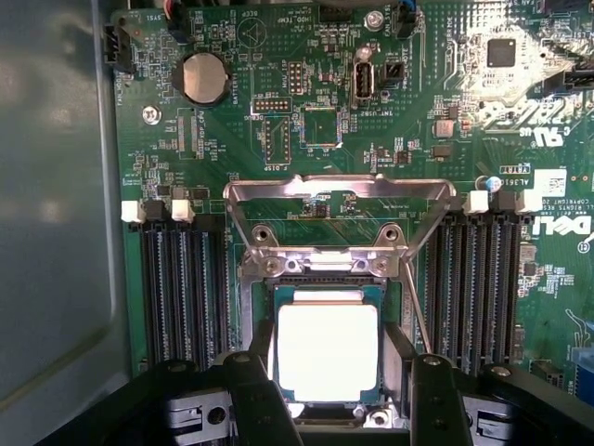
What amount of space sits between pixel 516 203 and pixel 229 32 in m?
0.134

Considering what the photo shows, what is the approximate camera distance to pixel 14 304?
10.7 cm

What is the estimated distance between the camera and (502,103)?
14.9 centimetres

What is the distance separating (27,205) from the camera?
113mm

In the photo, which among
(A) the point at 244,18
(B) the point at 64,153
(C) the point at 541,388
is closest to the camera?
(C) the point at 541,388

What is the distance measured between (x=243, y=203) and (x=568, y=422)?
12.6 cm

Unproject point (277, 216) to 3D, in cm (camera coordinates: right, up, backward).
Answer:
(-0.8, 0.5, -15.9)

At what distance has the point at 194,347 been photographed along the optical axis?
0.539ft

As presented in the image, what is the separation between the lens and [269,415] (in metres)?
0.076

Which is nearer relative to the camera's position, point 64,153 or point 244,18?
point 64,153

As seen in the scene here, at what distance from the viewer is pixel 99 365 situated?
150 millimetres

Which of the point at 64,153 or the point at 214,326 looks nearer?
the point at 64,153

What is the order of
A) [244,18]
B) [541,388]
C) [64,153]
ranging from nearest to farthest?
1. [541,388]
2. [64,153]
3. [244,18]

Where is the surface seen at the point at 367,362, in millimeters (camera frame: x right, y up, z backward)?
(30, -58, -155)

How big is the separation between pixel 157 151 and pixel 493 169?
14.3 centimetres

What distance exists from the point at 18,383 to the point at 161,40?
0.136m

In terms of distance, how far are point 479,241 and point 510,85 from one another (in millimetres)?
65

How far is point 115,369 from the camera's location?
161mm

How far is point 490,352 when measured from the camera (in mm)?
158

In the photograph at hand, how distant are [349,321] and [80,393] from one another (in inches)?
4.28

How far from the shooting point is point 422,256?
0.512 ft

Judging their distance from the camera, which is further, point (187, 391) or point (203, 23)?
point (203, 23)

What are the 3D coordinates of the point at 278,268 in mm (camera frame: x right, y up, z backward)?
(-7, -17, -154)
